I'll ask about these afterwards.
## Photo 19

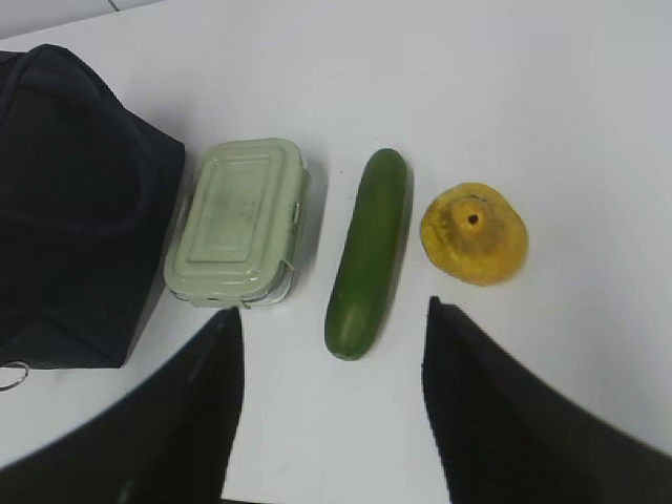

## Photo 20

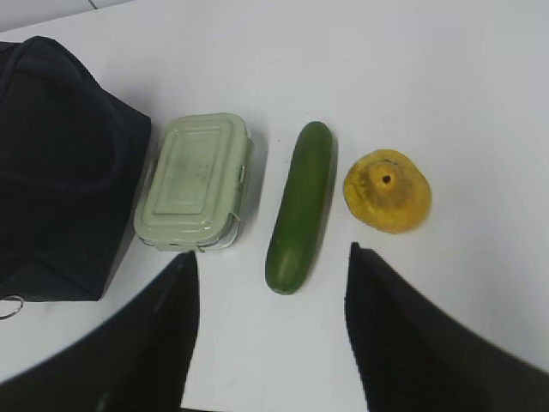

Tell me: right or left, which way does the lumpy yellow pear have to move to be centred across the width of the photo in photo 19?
left
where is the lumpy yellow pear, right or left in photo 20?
right
